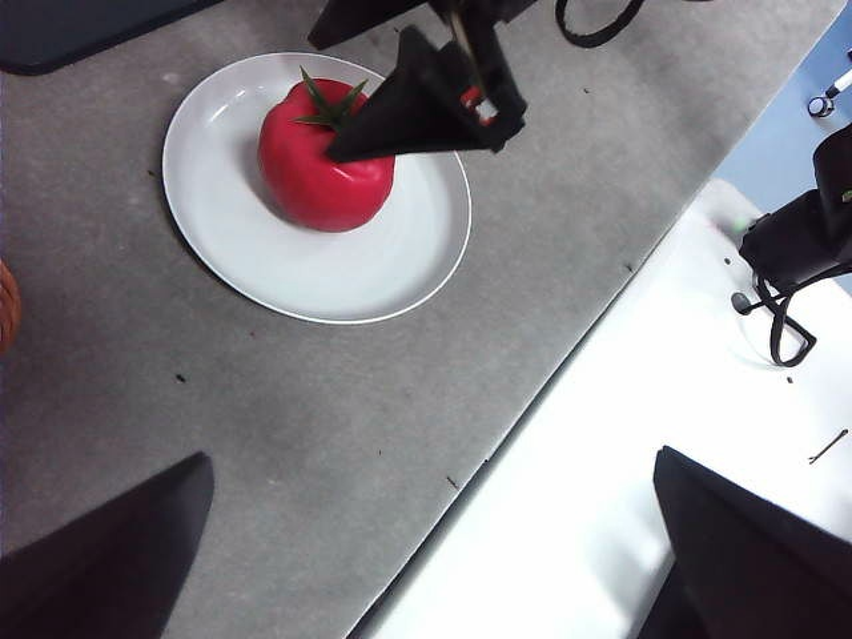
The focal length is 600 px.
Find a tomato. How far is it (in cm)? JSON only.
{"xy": [321, 193], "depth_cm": 32.9}
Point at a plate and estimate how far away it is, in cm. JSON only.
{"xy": [368, 273], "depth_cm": 37.3}
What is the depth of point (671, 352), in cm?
44.2
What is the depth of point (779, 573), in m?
0.083
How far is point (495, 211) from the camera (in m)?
0.432
